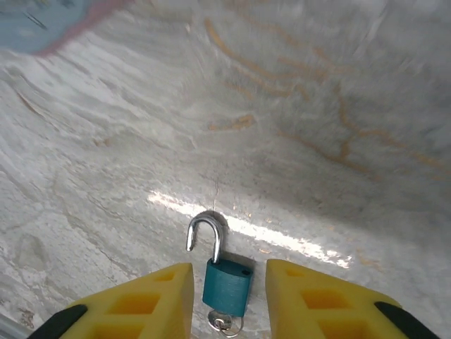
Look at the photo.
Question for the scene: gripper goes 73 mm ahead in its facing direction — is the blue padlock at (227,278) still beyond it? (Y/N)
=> N
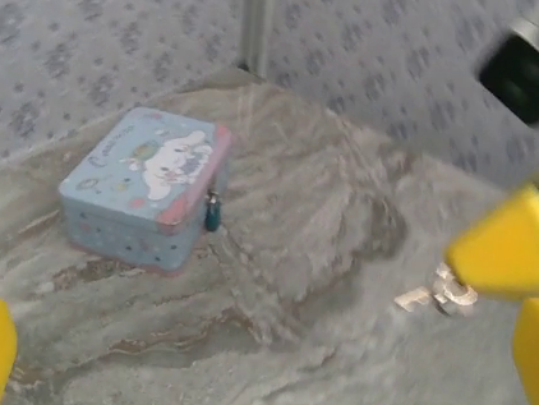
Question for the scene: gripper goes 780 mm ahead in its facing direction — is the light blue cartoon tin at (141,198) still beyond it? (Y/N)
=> N
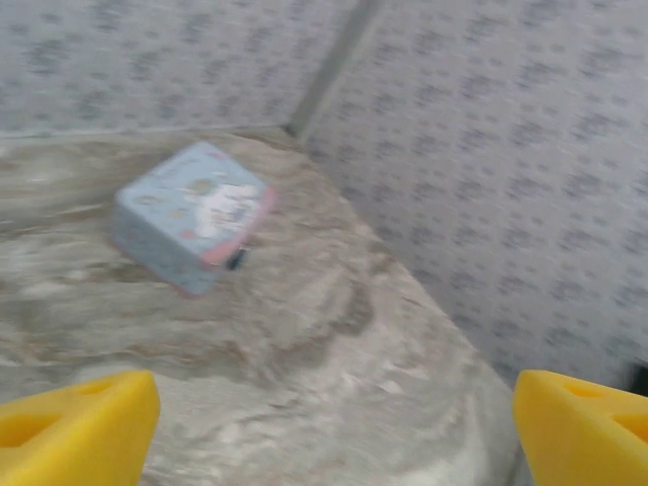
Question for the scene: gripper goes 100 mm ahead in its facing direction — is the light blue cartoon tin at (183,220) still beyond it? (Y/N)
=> Y
